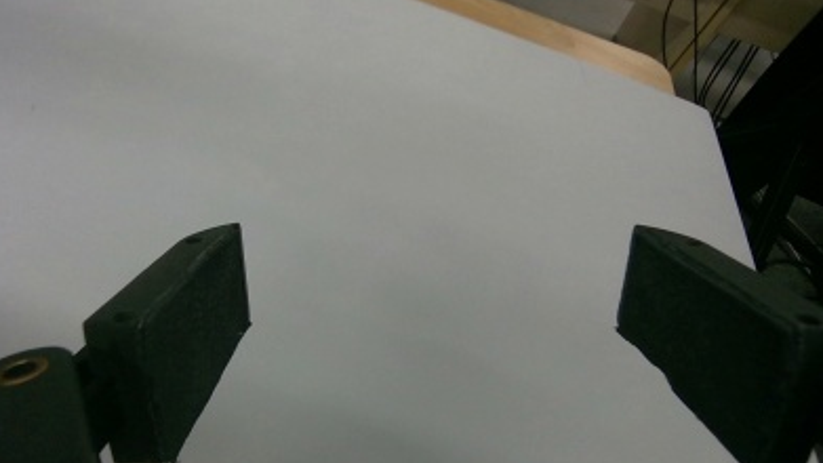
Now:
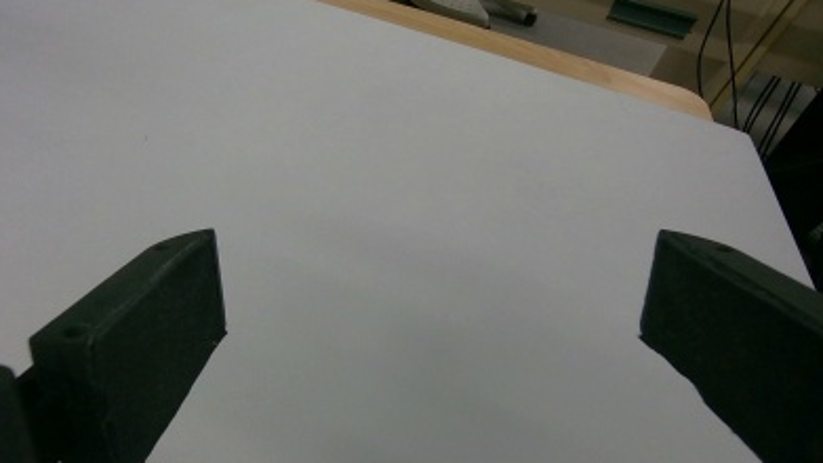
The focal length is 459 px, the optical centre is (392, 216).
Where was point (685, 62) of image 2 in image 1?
[650, 20]
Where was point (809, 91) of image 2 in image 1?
[766, 56]
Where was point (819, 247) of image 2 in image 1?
[760, 209]
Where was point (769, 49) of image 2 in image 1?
[732, 10]
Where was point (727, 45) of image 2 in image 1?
[693, 5]
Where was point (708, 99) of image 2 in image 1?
[670, 62]
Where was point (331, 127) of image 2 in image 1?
[267, 96]
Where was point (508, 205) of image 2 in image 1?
[457, 187]
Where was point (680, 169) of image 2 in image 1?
[638, 146]
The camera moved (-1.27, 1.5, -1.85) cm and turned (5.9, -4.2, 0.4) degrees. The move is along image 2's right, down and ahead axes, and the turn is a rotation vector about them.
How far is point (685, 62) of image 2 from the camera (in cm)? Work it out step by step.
In image 1: (650, 20)
Lens distortion: small
With the camera's turn undone = (650, 20) rotated by (-5.9, 4.2, -0.4) degrees = (684, 65)
Parallax in y = 65 − 62 = 3 px, too small to triangulate
Depth ≈ 126.1 cm
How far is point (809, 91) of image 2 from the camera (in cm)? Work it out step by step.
In image 1: (766, 56)
Lens distortion: small
With the camera's turn undone = (766, 56) rotated by (-5.9, 4.2, -0.4) degrees = (811, 96)
Parallax in y = 96 − 91 = 5 px, too small to triangulate
Depth ≈ 115.3 cm
